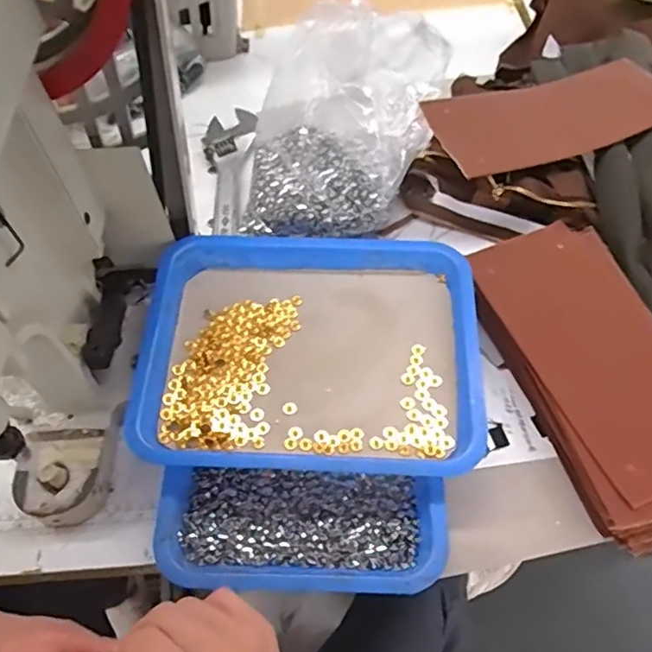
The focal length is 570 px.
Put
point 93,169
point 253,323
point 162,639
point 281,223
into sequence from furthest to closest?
point 281,223
point 253,323
point 93,169
point 162,639

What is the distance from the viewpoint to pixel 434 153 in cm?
64.3

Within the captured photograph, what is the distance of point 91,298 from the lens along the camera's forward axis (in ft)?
1.640

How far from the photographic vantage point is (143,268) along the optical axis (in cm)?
54.9

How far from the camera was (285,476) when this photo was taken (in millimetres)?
462

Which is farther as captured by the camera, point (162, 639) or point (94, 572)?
point (94, 572)

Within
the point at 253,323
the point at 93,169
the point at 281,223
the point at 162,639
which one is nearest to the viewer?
the point at 162,639

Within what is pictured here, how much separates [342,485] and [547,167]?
1.204 ft

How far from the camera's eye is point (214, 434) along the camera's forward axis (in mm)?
452

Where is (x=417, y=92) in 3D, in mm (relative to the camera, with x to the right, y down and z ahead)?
(91, -232, 585)

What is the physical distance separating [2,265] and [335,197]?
1.016ft

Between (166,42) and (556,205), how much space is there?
38.3cm

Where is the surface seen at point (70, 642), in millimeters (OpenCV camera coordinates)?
(-143, 177, 303)

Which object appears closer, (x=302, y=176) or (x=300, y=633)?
(x=302, y=176)

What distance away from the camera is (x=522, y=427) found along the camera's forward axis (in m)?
0.491

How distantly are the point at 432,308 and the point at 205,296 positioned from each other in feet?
0.678

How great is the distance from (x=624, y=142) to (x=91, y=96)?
49.8 centimetres

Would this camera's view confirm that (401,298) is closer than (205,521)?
No

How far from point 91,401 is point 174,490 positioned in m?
0.108

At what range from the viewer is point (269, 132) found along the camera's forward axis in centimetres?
59.5

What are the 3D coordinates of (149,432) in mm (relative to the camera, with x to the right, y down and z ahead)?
(-141, 85, 445)

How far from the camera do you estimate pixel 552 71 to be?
0.668 meters

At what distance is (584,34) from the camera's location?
2.278ft
